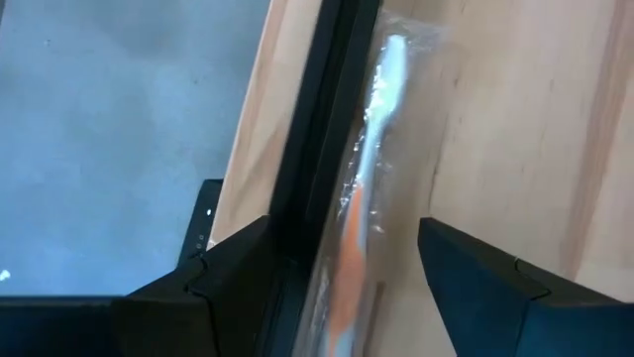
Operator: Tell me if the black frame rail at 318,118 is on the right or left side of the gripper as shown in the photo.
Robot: Left.
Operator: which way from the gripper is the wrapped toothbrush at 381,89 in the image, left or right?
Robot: Right.
